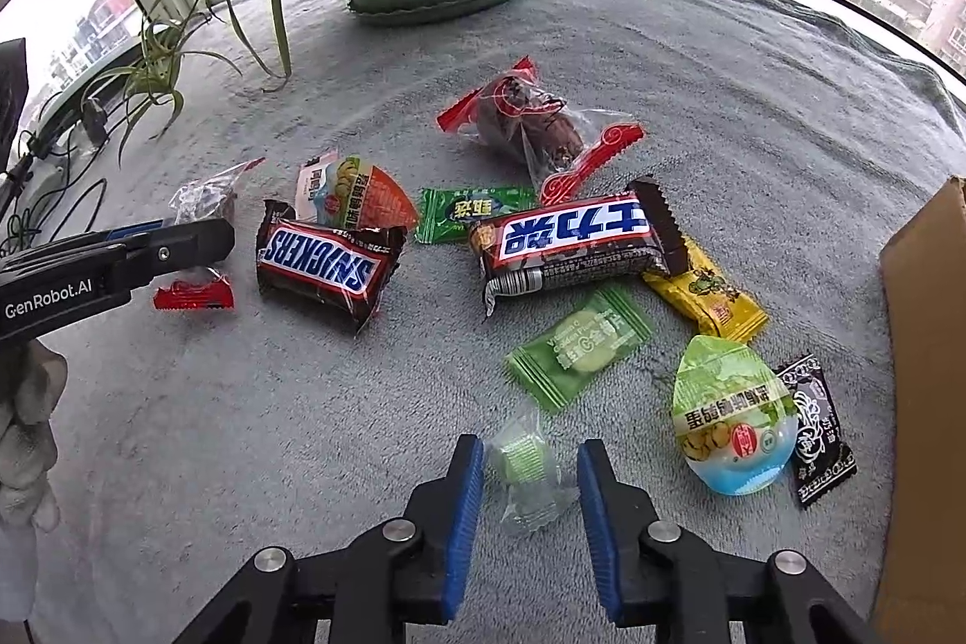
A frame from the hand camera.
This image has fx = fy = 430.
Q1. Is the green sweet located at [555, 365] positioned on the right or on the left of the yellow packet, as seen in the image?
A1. left

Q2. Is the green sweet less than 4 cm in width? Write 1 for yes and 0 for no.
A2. 1

